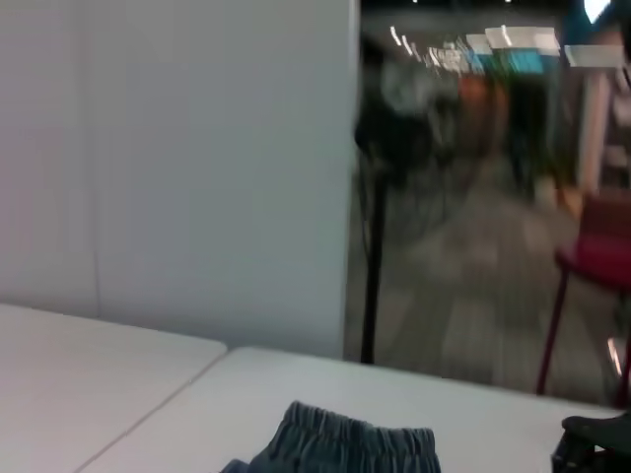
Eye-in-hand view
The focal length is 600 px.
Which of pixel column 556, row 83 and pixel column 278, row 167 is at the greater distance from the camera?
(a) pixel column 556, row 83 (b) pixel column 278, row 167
a
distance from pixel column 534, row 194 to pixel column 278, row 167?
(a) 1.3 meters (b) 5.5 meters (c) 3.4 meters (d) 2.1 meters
c
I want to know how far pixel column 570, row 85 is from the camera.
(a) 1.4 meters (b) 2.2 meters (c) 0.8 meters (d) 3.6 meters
d
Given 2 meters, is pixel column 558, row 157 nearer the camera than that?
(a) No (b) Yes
a
